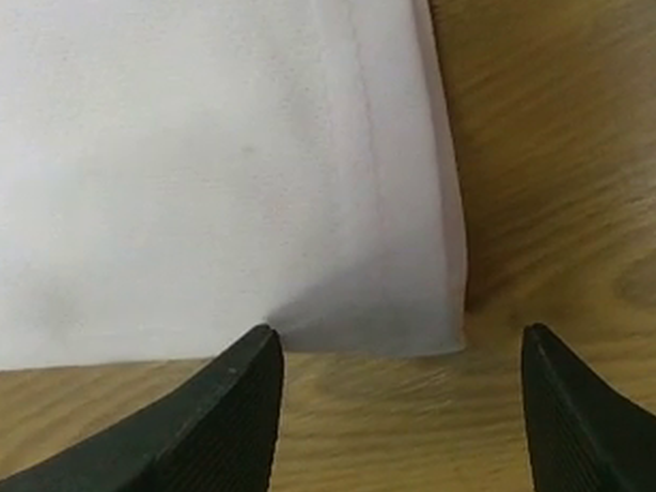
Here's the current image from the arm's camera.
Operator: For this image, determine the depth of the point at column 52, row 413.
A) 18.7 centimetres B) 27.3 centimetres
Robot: A) 18.7 centimetres
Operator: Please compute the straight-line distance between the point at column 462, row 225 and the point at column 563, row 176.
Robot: 2.0 centimetres
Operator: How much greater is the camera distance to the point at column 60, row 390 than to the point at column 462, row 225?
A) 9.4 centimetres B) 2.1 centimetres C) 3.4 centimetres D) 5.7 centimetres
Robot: C) 3.4 centimetres
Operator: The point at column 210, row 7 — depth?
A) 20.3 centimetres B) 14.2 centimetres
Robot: B) 14.2 centimetres
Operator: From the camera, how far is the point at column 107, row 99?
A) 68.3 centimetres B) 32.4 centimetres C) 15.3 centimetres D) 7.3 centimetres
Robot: C) 15.3 centimetres
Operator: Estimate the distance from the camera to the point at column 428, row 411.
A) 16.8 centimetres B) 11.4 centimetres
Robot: A) 16.8 centimetres
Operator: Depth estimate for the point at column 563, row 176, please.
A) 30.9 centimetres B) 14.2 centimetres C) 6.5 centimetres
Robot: B) 14.2 centimetres
